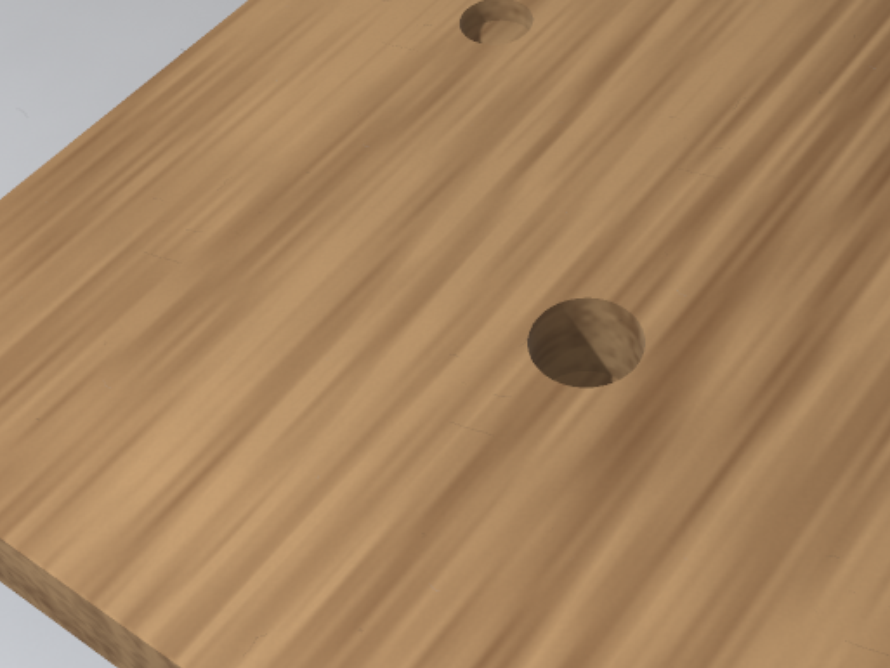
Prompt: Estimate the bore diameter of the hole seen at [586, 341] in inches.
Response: 0.8

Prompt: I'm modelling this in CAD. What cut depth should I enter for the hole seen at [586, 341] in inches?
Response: 0.8

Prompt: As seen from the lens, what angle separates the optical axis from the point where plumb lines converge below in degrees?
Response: 41

